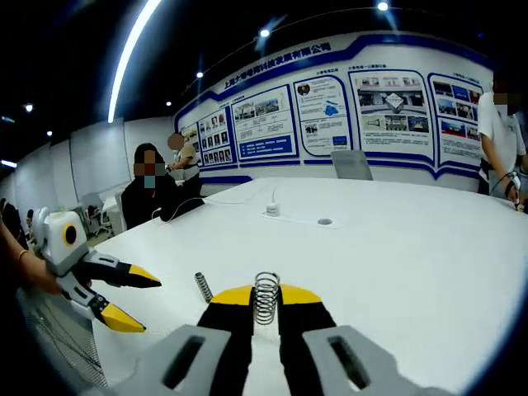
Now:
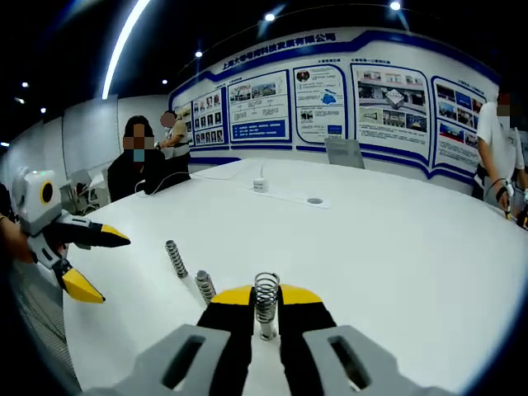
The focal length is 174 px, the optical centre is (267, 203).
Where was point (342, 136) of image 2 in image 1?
[348, 146]
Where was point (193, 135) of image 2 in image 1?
[201, 155]
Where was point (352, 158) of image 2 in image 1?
[359, 169]
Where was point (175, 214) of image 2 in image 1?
[195, 242]
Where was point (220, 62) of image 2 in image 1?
[222, 81]
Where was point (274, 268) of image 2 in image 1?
hidden
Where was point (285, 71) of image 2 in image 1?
[286, 86]
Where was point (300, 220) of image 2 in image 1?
[313, 243]
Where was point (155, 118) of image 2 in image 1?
[162, 139]
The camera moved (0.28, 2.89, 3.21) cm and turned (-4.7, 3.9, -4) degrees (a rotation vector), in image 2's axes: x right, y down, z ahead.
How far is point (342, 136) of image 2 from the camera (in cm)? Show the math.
Match in image 1: (348, 146)
Lens distortion: too large to triangulate
Depth by eye: about 182.5 cm
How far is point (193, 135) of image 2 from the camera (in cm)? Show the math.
Match in image 1: (201, 155)
Lens distortion: too large to triangulate
Depth by eye: about 346.3 cm
